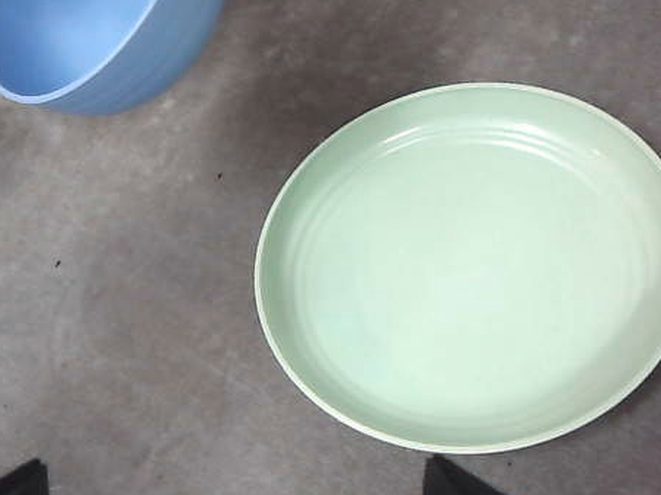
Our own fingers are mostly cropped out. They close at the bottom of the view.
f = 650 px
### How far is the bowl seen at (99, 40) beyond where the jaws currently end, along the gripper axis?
35.6 cm from the fingertips.

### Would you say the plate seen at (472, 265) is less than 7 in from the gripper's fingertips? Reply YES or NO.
NO.

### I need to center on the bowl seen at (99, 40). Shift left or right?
I'm going with left.

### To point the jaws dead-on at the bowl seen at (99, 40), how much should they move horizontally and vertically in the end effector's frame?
The sideways and vertical offset from the gripper's axis to the bowl seen at (99, 40) is 8.7 cm left and 8.7 cm up.

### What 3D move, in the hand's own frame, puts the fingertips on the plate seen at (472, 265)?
Move 12.1 cm right, 2.3 cm down and 22.0 cm forward.

